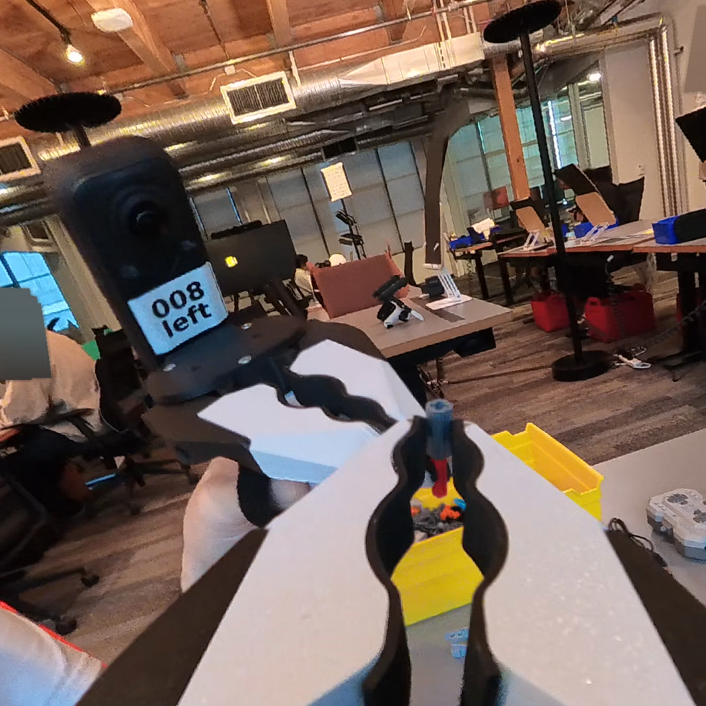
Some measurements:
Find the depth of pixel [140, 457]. I'd say 443.3 cm.
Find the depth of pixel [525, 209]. I'd say 470.5 cm.
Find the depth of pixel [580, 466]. I'd say 55.7 cm.
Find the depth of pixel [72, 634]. I'd say 218.5 cm.
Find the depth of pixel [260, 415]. I'd say 19.8 cm.
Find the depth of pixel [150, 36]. I'd say 594.3 cm.
